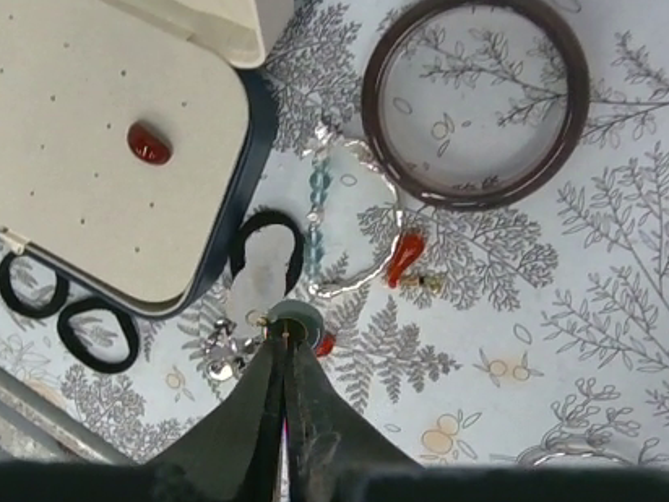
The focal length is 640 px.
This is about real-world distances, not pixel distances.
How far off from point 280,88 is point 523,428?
0.168 m

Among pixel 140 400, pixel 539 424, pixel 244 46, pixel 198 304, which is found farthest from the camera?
pixel 140 400

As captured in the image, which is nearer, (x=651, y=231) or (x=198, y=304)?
(x=651, y=231)

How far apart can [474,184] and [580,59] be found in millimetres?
54

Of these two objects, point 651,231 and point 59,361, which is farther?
point 59,361

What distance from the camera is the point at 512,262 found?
0.247 m

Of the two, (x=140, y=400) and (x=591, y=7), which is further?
(x=140, y=400)

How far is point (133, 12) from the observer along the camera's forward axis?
0.723ft

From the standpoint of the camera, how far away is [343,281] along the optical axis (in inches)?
10.41

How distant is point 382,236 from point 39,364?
7.59 inches

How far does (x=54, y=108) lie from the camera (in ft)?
0.778

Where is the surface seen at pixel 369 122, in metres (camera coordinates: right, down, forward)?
(0.013, -0.047, 0.238)

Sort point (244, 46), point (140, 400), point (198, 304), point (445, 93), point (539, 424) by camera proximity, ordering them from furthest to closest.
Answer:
point (140, 400) > point (198, 304) > point (539, 424) > point (445, 93) > point (244, 46)

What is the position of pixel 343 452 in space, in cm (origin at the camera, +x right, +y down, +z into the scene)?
(0.1, 2.6, 8.0)

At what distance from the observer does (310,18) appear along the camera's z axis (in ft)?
0.789

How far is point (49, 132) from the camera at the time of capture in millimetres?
241

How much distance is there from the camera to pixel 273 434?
89 millimetres

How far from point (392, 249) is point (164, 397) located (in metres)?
0.136

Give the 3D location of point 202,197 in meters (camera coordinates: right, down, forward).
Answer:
(-0.049, -0.020, 0.233)

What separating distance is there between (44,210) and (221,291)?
0.266 ft

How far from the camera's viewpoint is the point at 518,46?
0.227 metres

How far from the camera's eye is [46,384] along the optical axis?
319 mm

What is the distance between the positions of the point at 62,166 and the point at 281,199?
8.8cm
